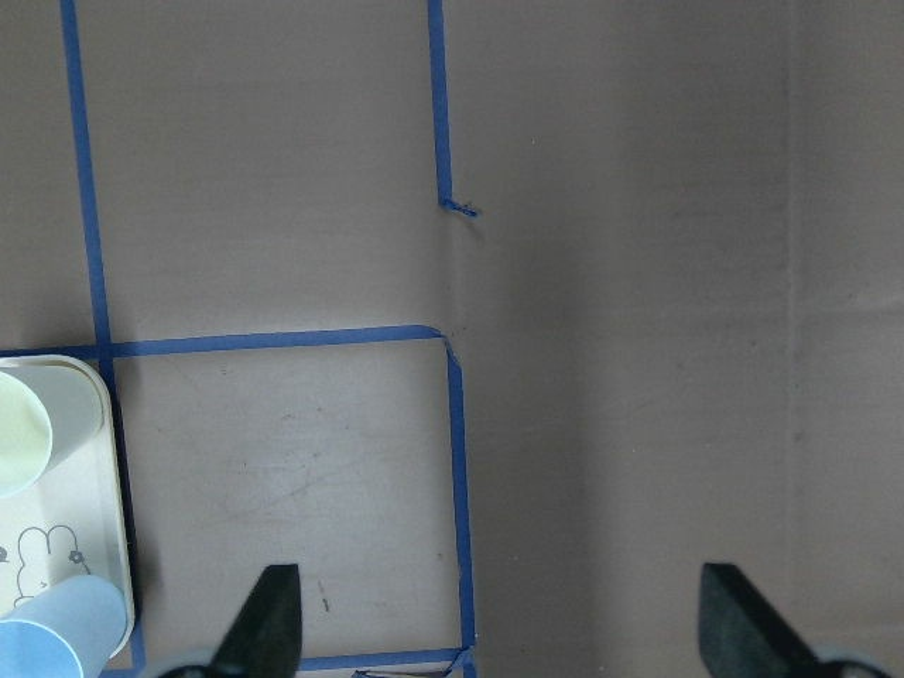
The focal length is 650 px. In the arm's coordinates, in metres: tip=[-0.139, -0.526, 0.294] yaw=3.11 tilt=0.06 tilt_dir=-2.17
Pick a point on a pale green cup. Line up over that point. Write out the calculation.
Pale green cup: pixel (21, 431)
Where the gripper would land: (462, 398)
Gap right in the picture: about -0.308 m
Gap up in the picture: about -0.016 m
Picture right, in the arm's axes = (cos(yaw), sin(yaw)) = (cos(3.11), sin(3.11)) = (-1.000, 0.032)
Picture up, in the arm's axes = (-sin(yaw), cos(yaw)) = (-0.032, -1.000)
Move = gap right * picture right + gap up * picture up = -0.308 * (-1.000, 0.032) + (-0.016) * (-0.032, -1.000) = (0.309, 0.006) m
Target = tip + move = (-0.139, -0.526) + (0.309, 0.006) = (0.170, -0.520) m
Distance to move = sqrt(0.309^2 + 0.006^2) = 0.309 m
Lined up before moving (within 0.02 m)? 0.309 >= 0.02, so no
